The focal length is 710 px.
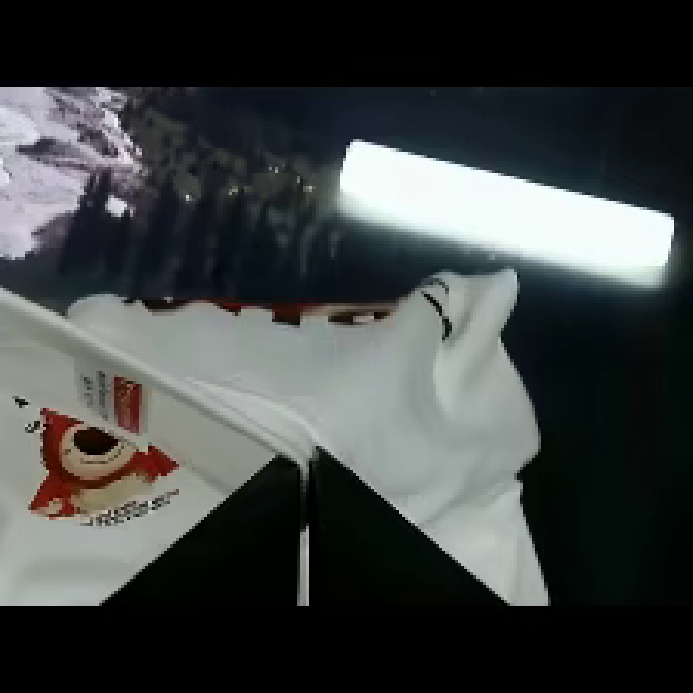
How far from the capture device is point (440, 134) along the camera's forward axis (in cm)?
45.4

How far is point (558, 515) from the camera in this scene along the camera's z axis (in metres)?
0.43

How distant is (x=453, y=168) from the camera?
453 mm

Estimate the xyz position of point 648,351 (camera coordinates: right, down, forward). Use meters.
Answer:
(0.213, -0.020, 0.436)

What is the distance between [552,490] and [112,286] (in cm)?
30.2

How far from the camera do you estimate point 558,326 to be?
17.31 inches

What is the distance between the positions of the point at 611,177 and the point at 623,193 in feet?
0.04

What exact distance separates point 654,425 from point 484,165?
0.632 ft

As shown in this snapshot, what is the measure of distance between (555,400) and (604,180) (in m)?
0.14

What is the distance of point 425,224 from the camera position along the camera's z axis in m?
0.45

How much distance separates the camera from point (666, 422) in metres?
0.43

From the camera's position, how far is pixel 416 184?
17.84 inches

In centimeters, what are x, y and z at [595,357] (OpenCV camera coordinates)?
(18.1, -1.6, 43.7)

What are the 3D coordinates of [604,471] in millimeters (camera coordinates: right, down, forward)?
(184, 53, 431)

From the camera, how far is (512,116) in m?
0.46

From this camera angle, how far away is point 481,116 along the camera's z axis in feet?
1.47

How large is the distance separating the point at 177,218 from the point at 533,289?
230 millimetres

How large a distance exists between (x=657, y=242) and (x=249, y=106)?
0.893ft
